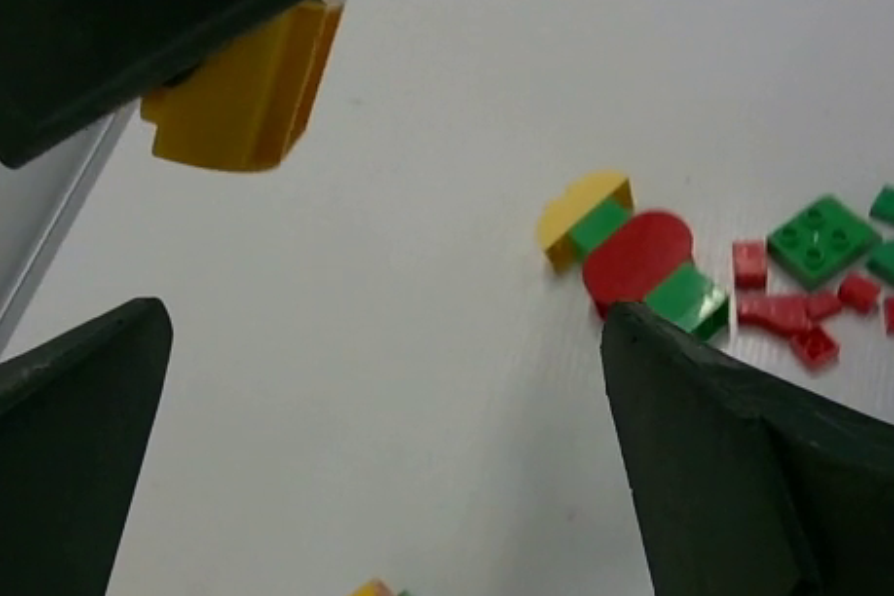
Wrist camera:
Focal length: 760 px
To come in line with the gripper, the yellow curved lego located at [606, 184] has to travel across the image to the left.
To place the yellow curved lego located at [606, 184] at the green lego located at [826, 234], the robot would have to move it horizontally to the right in the image.
